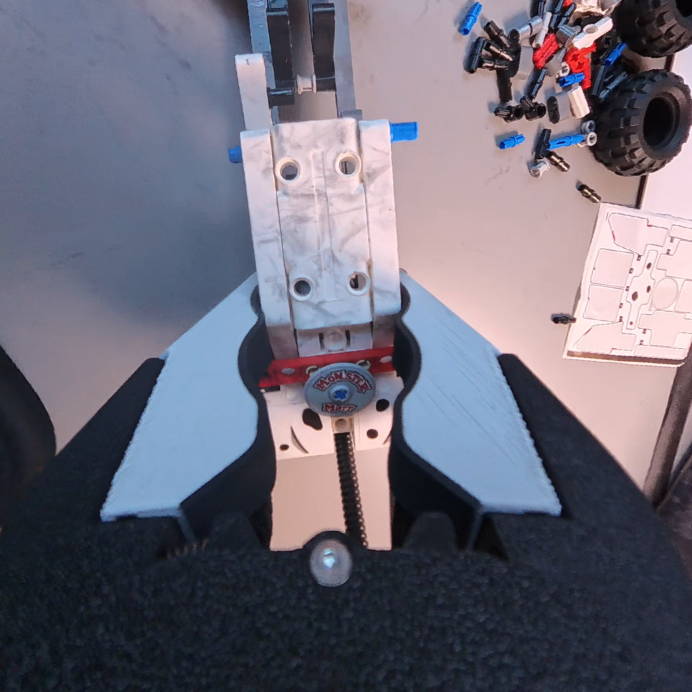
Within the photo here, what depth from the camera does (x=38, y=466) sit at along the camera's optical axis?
173 mm

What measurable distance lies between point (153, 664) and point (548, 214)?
0.884 feet

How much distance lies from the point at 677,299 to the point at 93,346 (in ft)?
1.24

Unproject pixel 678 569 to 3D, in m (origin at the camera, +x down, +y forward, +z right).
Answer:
(0.031, 0.060, 0.047)

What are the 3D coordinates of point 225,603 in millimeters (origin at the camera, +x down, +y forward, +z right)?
(31, 51, -15)

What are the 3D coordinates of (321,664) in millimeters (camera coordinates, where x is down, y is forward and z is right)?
(35, 46, -3)

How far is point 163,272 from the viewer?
0.18m

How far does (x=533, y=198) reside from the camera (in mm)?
232

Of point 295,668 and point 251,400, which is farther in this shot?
point 251,400

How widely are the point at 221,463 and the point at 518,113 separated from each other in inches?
9.10

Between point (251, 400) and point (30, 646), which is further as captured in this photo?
point (251, 400)

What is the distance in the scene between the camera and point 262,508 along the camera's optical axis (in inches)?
8.96

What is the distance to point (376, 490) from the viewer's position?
0.26 m

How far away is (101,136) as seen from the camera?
151 mm

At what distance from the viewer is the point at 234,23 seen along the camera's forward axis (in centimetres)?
15.4

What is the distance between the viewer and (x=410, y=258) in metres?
0.22

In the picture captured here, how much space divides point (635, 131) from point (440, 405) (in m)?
0.23

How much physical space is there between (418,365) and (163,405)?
57 mm

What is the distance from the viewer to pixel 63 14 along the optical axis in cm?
13.5

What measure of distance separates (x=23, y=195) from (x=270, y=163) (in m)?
0.12
